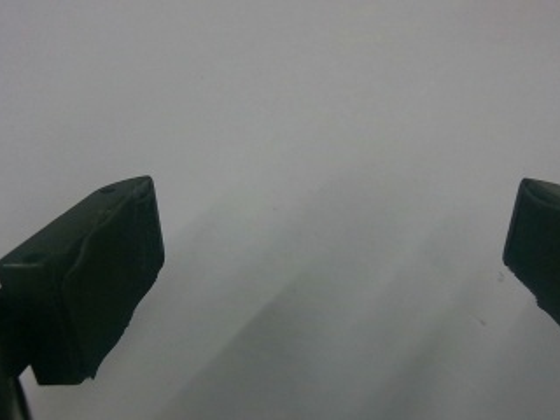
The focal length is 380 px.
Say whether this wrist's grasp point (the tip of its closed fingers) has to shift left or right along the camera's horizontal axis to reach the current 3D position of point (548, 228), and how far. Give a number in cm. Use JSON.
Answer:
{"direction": "right", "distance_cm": 4.4}

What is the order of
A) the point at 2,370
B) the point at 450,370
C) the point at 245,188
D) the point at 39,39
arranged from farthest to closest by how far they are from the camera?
the point at 39,39 → the point at 245,188 → the point at 450,370 → the point at 2,370

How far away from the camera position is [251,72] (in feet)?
0.642

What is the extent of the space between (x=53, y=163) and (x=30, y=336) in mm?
129

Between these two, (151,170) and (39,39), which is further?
(39,39)

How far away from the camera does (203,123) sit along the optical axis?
0.178 meters

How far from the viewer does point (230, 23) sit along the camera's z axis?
22.4cm

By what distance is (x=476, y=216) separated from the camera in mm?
135

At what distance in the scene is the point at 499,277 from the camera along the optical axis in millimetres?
121

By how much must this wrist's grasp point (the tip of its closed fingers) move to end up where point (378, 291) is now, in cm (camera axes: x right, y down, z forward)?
(2.0, 3.2, 1.7)

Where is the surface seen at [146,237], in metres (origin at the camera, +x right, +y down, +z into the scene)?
(-0.030, 0.006, 0.089)

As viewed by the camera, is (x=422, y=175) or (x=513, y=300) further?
(x=422, y=175)

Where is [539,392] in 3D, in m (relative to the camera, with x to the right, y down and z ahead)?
(0.074, 0.052, 0.102)

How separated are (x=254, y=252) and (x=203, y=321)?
0.094 feet

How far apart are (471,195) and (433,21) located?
12.0 cm

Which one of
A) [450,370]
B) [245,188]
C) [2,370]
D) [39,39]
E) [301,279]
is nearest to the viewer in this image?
[2,370]

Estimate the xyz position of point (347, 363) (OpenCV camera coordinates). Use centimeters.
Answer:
(2.0, 4.6, 11.3)

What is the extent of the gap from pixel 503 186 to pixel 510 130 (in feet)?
0.105

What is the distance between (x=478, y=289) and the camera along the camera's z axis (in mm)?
120

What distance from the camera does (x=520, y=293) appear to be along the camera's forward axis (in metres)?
0.118

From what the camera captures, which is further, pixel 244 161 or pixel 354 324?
pixel 244 161

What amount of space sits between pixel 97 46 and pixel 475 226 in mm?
220

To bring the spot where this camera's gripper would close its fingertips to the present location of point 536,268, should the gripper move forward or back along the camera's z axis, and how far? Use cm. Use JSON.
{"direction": "back", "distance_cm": 2.7}

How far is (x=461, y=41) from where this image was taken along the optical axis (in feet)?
0.634

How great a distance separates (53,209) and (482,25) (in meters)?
0.229

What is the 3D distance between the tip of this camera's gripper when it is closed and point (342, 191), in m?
0.043

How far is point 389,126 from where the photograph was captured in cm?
16.4
